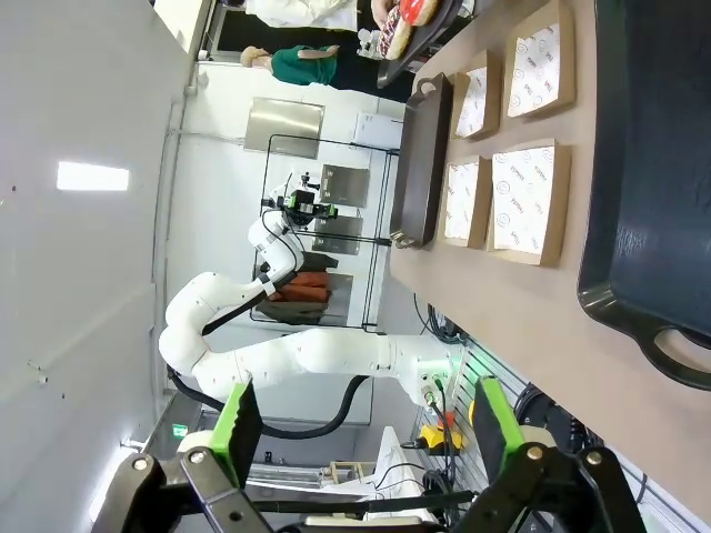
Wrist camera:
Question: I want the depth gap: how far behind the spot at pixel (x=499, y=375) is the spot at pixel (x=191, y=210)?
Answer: 11.2 ft

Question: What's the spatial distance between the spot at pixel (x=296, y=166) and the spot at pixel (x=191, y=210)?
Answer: 4.1 ft

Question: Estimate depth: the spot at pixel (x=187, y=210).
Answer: 13.6 ft

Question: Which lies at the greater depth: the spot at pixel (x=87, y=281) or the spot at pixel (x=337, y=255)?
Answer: the spot at pixel (x=337, y=255)

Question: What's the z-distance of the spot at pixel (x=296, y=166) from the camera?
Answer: 14.1 ft

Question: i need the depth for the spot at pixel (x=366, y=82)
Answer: 8.9 ft

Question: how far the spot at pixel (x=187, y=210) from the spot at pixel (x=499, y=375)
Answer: 13.6 ft

